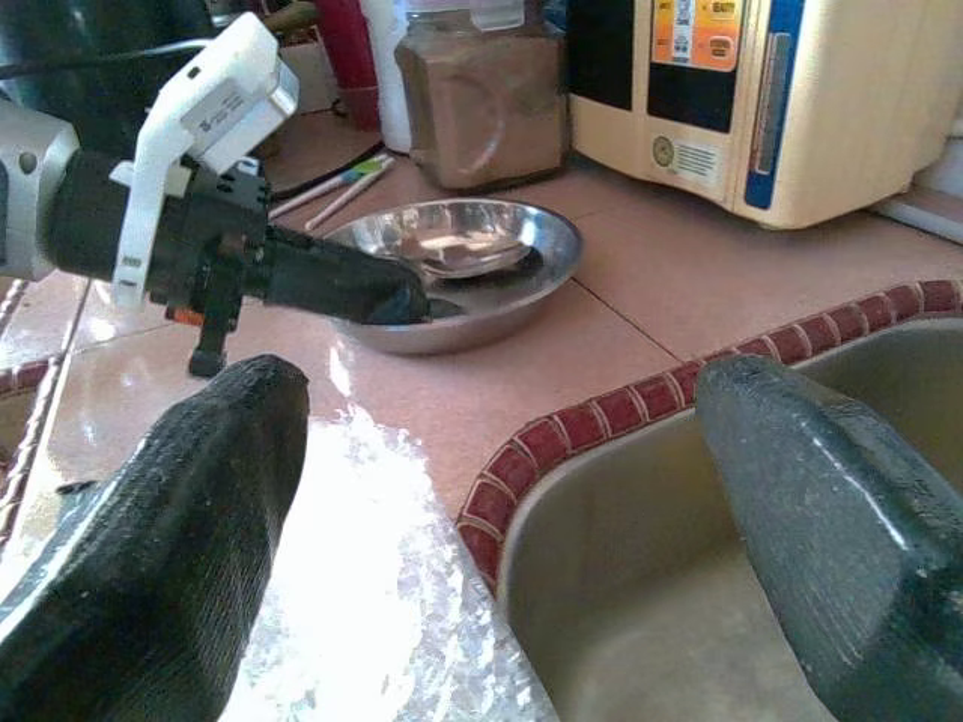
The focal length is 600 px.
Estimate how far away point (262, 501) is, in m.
0.08
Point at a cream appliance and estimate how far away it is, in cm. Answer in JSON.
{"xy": [790, 112], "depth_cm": 30.2}
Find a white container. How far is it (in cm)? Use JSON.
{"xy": [393, 121], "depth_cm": 58.4}
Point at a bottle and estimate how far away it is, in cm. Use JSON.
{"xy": [479, 60], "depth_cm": 42.7}
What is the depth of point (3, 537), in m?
0.24
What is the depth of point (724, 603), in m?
0.33
